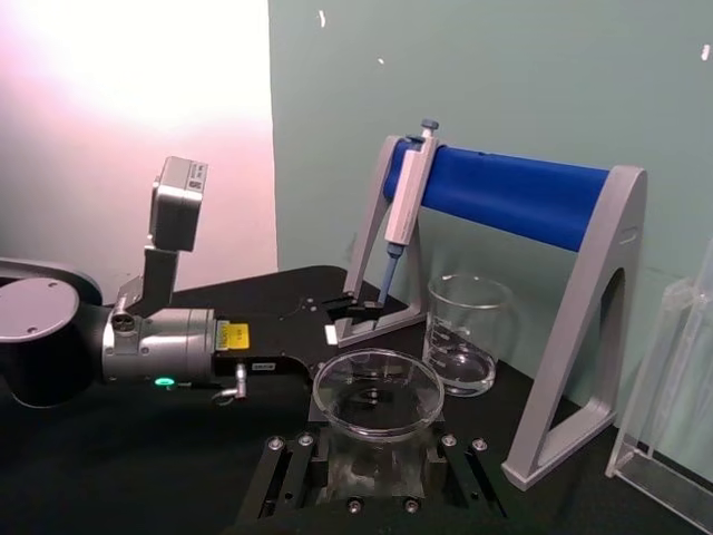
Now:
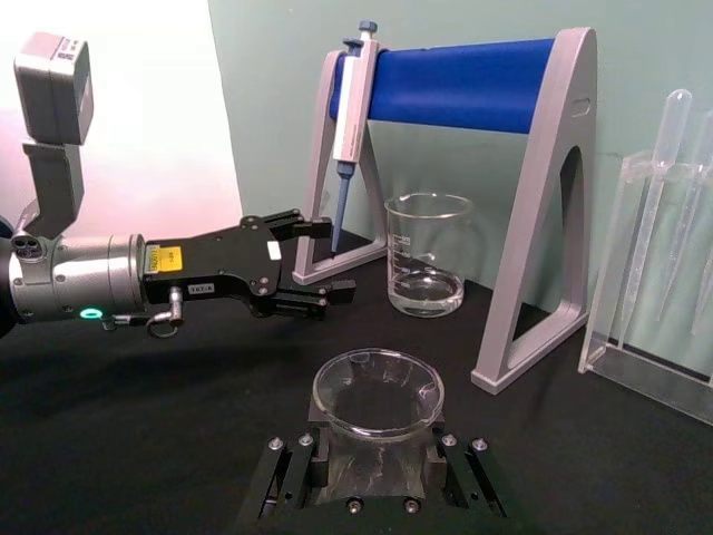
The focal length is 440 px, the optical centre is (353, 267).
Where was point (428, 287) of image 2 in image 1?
[461, 365]
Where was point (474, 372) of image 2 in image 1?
[504, 465]
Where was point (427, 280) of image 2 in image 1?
[460, 357]
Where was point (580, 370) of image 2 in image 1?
[608, 474]
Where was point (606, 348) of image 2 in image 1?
[635, 453]
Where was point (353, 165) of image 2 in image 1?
[403, 247]
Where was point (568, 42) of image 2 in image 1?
[622, 179]
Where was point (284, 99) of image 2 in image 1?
[334, 159]
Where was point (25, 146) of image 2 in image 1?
[146, 250]
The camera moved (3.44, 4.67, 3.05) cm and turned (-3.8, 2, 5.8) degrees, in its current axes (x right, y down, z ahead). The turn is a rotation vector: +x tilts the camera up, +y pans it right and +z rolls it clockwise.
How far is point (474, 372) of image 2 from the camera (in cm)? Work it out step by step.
Match in image 1: (504, 465)
Lens distortion: small
With the camera's turn undone = (504, 465) rotated by (3.8, -2, -5.8) degrees = (500, 414)
Disparity in y = 414 - 372 = 42 px
Pixels from centre = 414 - 267 = 147 px
Depth = (focal length * move down - pixels from centre * move ahead) / disparity = (440 * 4.67 - 147 * 3.05) / 42 = (2054.8 - 448.35) / 42 = 1606.45 / 42 = 38.2 cm
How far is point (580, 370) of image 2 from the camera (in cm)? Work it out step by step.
Match in image 1: (608, 474)
Lens distortion: small
With the camera's turn undone = (608, 474) rotated by (3.8, -2, -5.8) degrees = (599, 411)
Disparity in y = 411 - 370 = 41 px
Pixels from centre = 411 - 267 = 144 px
Depth = (focal length * move down - pixels from centre * move ahead) / disparity = (440 * 4.67 - 144 * 3.05) / 41 = (2054.8 - 439.2) / 41 = 1615.6 / 41 = 39.4 cm
